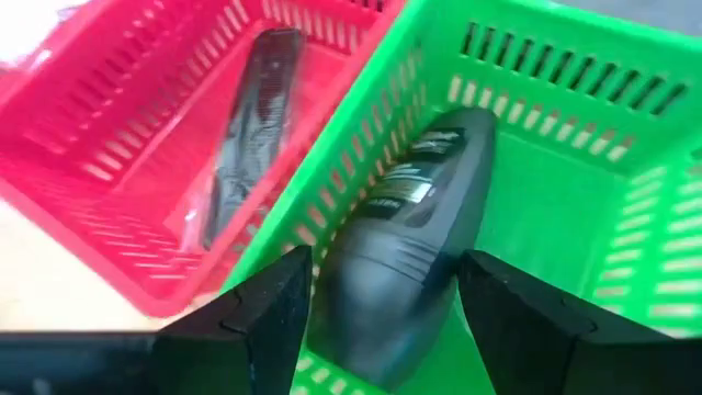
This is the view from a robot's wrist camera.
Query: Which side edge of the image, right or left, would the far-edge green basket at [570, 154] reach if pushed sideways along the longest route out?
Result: Left
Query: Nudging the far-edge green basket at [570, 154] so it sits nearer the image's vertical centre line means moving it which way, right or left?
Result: Left
